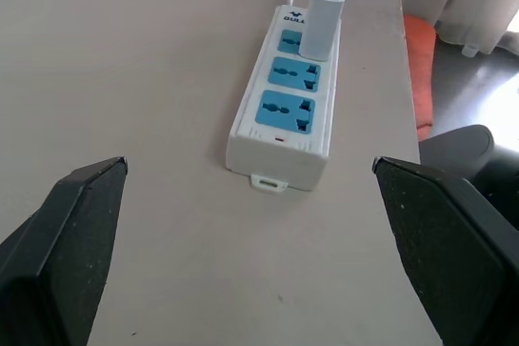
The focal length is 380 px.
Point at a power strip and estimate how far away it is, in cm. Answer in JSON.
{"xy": [278, 143], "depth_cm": 20.3}
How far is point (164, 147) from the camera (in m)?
0.232
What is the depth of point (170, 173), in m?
0.220
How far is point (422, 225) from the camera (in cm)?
8.0
